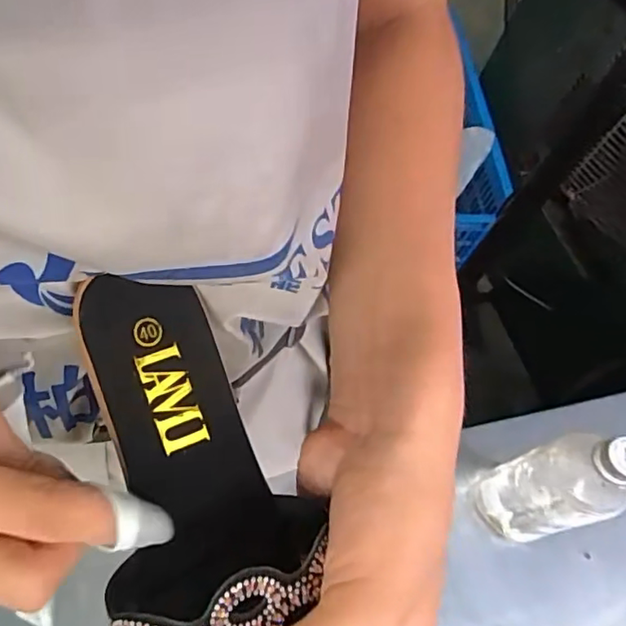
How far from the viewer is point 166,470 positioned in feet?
0.764

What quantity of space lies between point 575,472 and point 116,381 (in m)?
0.380

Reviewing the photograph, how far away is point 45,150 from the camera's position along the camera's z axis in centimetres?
14.7

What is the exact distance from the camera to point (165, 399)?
0.239 m

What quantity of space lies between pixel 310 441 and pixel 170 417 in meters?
0.064

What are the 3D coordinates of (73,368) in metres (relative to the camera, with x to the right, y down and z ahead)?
(-0.116, 0.027, 0.253)

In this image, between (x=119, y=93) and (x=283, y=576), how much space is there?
171 mm

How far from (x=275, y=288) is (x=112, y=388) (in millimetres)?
92

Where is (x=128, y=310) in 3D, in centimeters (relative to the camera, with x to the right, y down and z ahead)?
(-8.3, -0.1, 23.8)

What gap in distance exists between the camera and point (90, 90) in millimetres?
138

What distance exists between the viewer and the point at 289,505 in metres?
0.250

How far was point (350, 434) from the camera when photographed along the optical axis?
249 mm

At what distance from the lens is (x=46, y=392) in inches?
9.94

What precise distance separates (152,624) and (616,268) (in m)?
1.337

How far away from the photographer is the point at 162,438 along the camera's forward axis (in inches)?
9.29

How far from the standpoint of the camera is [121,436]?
0.230m

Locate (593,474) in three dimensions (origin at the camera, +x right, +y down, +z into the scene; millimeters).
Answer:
(194, 120, 473)

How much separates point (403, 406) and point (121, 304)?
0.408 ft
